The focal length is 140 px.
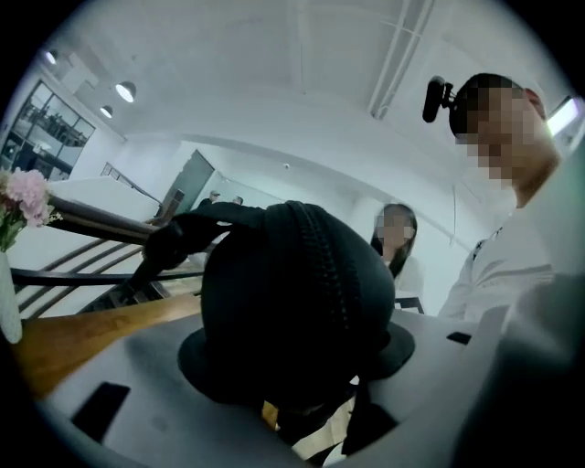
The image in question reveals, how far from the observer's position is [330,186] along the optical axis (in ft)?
11.150

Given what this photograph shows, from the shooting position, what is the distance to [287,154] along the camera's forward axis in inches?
55.29

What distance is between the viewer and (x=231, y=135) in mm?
1499

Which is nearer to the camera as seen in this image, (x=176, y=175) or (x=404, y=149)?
(x=404, y=149)

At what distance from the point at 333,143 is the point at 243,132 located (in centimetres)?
113.6

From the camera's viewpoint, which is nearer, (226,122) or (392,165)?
(392,165)

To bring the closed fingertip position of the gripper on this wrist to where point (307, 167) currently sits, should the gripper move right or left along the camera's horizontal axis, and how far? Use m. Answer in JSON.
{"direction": "right", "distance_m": 0.132}

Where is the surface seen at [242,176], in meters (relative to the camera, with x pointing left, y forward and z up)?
(1.436, 3.477, 1.542)

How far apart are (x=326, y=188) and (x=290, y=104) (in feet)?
7.081

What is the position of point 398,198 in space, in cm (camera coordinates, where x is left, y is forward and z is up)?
(-110.6, 127.1, 37.4)

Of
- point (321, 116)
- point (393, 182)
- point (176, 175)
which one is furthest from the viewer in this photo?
point (176, 175)

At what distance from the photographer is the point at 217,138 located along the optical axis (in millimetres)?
1536

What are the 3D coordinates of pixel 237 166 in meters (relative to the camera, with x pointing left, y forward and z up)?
(1.639, 3.506, 1.878)

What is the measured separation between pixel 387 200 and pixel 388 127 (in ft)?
3.810

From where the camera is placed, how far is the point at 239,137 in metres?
1.484

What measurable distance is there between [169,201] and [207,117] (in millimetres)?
1459

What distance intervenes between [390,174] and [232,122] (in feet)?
7.139

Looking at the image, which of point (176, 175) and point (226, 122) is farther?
point (176, 175)

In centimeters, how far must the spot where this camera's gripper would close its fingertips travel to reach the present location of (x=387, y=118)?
245.8

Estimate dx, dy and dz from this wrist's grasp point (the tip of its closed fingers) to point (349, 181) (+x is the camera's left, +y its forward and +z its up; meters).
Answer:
(-0.585, 1.297, 0.624)

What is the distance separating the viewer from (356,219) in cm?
271.7

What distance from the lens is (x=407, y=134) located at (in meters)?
1.390

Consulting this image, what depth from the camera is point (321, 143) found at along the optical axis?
1417 millimetres

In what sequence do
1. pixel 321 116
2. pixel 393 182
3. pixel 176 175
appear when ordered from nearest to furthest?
pixel 393 182 < pixel 321 116 < pixel 176 175

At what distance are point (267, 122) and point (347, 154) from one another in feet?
3.687

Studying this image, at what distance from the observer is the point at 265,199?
3399 millimetres
